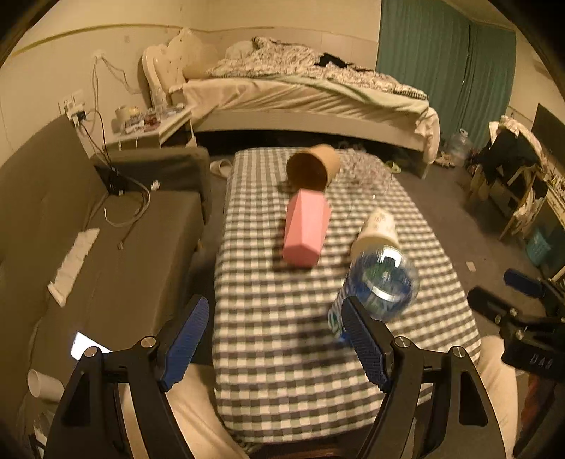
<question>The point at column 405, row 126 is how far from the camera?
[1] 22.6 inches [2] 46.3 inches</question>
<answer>[2]</answer>
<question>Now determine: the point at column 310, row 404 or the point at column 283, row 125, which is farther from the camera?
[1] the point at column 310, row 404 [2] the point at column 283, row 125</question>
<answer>[2]</answer>
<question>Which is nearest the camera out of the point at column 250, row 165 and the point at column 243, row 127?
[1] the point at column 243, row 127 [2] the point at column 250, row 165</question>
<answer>[2]</answer>
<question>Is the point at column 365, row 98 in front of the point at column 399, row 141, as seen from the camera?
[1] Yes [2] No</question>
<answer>[1]</answer>
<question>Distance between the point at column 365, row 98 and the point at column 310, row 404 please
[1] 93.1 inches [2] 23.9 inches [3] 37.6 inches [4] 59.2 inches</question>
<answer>[4]</answer>
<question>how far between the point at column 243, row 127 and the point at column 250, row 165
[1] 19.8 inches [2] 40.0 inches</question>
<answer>[2]</answer>
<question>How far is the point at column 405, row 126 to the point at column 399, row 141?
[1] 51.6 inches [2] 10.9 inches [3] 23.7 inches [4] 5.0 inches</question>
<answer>[4]</answer>
